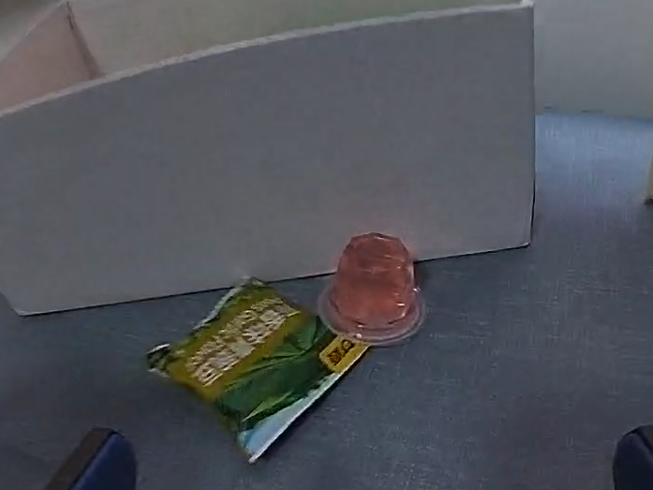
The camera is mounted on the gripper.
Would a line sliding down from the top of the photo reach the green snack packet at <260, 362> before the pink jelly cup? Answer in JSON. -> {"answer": "no"}
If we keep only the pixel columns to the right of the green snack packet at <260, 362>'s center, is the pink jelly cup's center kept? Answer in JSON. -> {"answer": "yes"}
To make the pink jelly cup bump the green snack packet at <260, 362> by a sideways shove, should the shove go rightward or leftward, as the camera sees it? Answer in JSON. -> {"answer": "leftward"}
